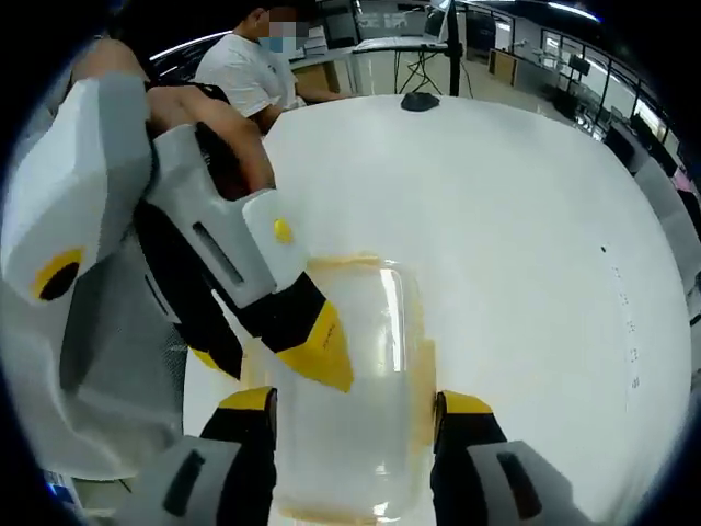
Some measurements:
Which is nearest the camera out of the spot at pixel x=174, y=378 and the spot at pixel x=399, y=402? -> The spot at pixel x=399, y=402.
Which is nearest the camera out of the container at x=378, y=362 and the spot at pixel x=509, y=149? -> The container at x=378, y=362.
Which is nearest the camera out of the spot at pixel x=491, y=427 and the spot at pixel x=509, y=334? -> The spot at pixel x=491, y=427.
